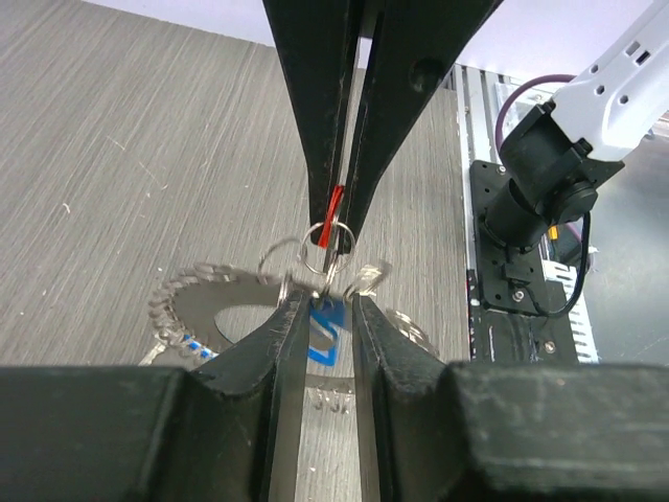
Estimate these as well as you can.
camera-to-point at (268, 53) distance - 56 cm
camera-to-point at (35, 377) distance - 3 cm
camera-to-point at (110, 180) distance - 41 cm
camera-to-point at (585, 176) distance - 33 cm
